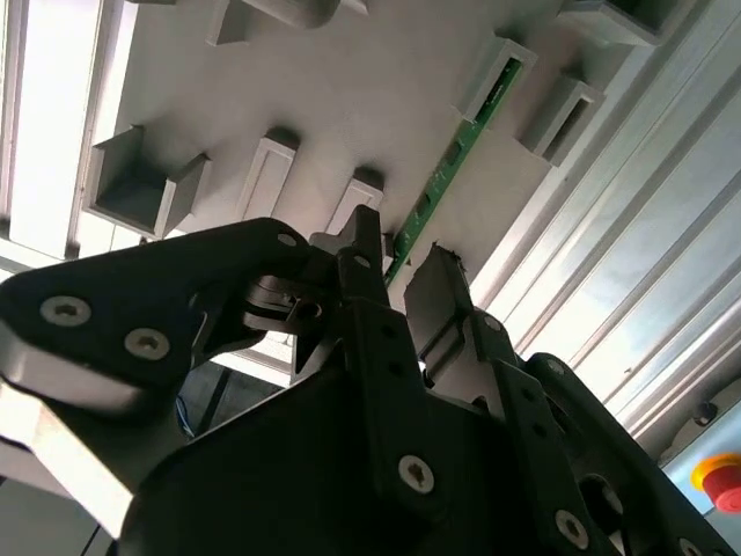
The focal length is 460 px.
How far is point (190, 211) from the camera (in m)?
0.245
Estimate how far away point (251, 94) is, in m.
0.218
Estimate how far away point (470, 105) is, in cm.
19.9
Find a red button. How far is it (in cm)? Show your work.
Pixel: (721, 483)
Opposite edges: (721, 467), (721, 511)
Size in the image = 511 - 467 = 44 px
Physical size ≈ 2.6 cm
Distance from the camera = focal length * physical size / size in the image = 460 * 2.6 / 44 = 27.2 cm
